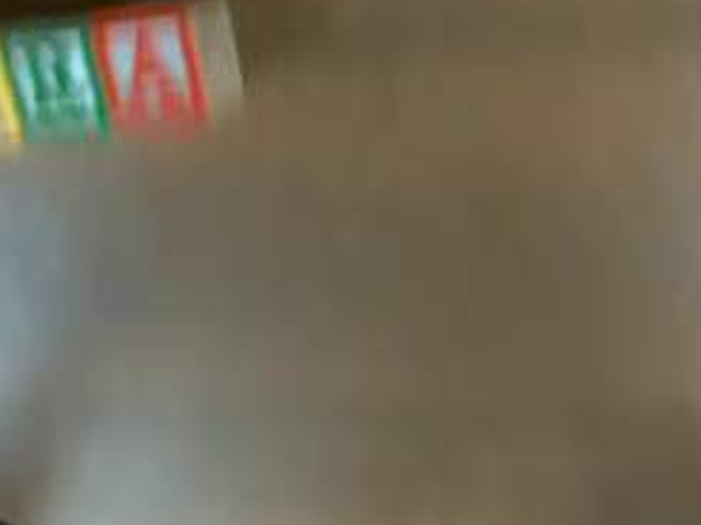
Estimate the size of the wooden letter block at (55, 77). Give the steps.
Physical size ~ 3.3 cm
Edges: (45, 25), (67, 137)
Apparent size = sqrt((67 - 45)**2 + (137 - 25)**2) = 114 px
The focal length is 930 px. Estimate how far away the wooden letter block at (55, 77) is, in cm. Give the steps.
Depth = focal length * physical size / apparent size = 930 * 3.3 / 114 = 26.9 cm
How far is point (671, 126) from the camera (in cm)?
28.1
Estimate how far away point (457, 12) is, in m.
0.28
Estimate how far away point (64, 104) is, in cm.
27.0
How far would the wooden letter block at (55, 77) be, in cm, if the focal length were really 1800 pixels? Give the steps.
Depth = focal length * physical size / apparent size = 1800 * 3.3 / 114 = 52.1 cm
